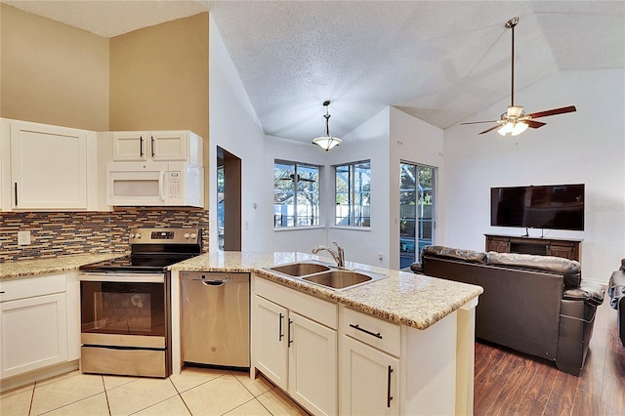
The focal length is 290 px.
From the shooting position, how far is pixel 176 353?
88.7 inches

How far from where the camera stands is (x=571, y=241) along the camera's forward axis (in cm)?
456

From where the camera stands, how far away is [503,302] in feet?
8.30

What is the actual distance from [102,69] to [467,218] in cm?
654

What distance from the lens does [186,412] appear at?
1.86 m

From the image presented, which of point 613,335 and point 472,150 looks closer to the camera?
point 613,335

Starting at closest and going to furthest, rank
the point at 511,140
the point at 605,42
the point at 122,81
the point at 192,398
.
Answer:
the point at 192,398, the point at 122,81, the point at 605,42, the point at 511,140

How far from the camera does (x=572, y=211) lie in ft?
15.4

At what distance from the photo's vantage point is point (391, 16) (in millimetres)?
2965

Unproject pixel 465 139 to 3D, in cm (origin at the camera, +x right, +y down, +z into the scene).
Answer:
(330, -149, 620)

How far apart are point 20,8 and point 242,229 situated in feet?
9.64

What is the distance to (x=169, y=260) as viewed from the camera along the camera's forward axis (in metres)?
2.46

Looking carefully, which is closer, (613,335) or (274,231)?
(613,335)

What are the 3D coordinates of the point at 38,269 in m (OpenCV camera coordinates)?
(-2.01, 0.45, 2.10)

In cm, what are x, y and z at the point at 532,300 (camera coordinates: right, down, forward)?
(181, 76, 236)

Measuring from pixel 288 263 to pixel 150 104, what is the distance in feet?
6.91

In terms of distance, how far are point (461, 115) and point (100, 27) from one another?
610 cm

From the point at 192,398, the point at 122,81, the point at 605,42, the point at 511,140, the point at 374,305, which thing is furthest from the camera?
the point at 511,140

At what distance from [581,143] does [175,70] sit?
248 inches

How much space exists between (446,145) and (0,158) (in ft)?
22.8

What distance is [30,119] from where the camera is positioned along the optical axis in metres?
2.54

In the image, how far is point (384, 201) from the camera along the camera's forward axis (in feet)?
16.7

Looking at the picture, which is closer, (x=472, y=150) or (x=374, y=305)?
(x=374, y=305)
